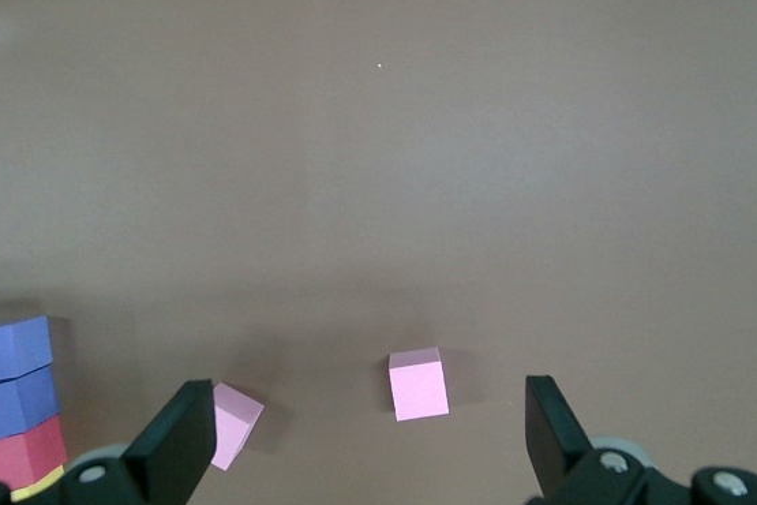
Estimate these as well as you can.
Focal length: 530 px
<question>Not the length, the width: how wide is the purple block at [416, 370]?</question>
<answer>60 millimeters wide.</answer>
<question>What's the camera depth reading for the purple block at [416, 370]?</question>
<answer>About 597 millimeters.</answer>
